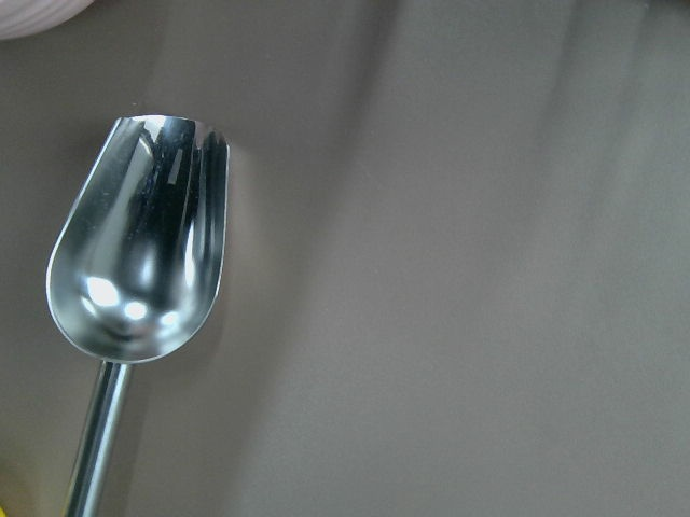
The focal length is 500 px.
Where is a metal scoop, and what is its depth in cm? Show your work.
Position in the image: (139, 259)
Endpoints: (47, 281), (184, 343)
Apparent span = √((184 − 47)² + (343 − 281)²) = 150 px
True span ≈ 8.4 cm
Depth = focal length × true span ÷ apparent span = 500 × 8.4 ÷ 150 = 28.0 cm
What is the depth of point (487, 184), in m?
0.301
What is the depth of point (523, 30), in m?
0.293
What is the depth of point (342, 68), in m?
0.301
